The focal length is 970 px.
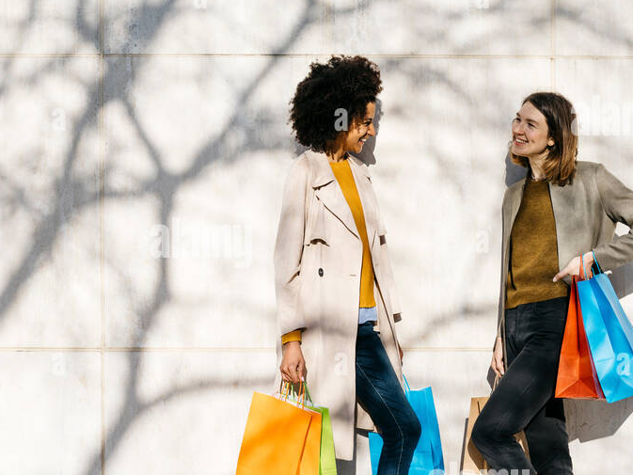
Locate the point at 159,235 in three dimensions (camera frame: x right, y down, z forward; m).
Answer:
(-0.85, -0.01, 5.25)

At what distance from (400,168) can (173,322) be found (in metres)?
1.48

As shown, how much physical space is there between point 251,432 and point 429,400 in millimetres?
976

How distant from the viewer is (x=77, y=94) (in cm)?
525

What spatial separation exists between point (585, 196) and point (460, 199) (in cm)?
74

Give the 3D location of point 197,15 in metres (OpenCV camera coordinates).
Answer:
(-0.65, -1.21, 5.33)

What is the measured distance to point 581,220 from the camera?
4812mm

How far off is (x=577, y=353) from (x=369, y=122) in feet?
4.85

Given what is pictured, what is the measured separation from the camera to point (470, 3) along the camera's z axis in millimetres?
5455

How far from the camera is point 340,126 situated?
4890 millimetres

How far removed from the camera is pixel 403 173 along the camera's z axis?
539 centimetres

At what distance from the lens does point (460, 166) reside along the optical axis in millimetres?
5408

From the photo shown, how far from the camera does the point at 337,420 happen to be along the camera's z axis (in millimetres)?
4713

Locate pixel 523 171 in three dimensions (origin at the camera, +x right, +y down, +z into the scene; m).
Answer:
(1.10, -0.35, 5.45)

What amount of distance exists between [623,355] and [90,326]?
2686 mm

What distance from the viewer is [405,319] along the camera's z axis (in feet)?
17.6

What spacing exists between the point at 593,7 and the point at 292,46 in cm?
163

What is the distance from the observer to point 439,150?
5.41m
